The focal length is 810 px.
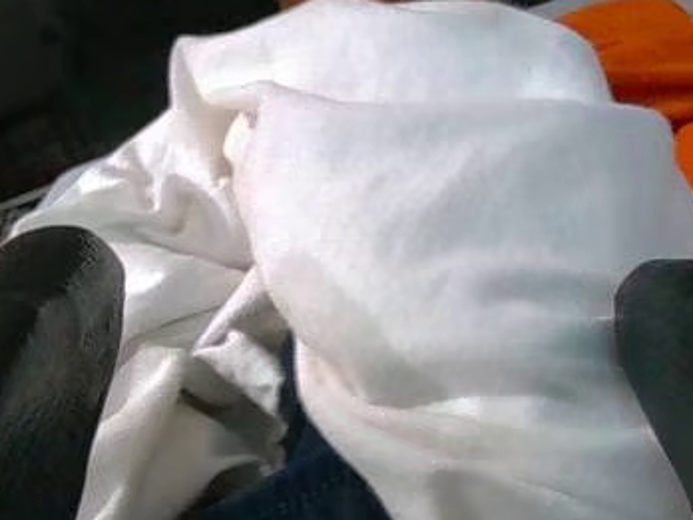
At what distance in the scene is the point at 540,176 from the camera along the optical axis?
114mm

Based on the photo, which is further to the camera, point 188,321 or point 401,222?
point 188,321

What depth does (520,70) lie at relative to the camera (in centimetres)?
12.9

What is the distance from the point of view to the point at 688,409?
0.089 metres

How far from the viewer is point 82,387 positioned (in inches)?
3.40

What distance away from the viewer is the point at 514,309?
4.12 inches

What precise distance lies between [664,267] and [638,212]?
0.074ft

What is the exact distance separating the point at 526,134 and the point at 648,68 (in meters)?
0.172

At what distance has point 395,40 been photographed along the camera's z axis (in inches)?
5.69

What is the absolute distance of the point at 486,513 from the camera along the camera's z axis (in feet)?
0.336

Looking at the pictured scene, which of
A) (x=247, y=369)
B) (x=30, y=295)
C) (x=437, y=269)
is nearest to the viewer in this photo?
(x=30, y=295)

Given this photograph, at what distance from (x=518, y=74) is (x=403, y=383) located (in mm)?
55

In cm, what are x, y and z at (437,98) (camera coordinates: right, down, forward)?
(1.4, -2.6, 12.8)

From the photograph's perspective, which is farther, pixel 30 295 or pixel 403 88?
pixel 403 88

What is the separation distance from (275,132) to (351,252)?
0.028m

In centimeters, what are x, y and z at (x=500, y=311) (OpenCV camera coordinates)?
(2.0, 0.7, 10.5)

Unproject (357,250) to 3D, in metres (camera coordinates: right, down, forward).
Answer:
(0.001, -0.001, 0.112)

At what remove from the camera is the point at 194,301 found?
0.605 feet

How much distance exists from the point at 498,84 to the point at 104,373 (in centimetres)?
7.4

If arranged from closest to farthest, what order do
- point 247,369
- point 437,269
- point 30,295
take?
1. point 30,295
2. point 437,269
3. point 247,369

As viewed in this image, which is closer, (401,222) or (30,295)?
(30,295)

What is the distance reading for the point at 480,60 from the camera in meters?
0.133

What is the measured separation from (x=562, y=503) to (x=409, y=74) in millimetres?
72
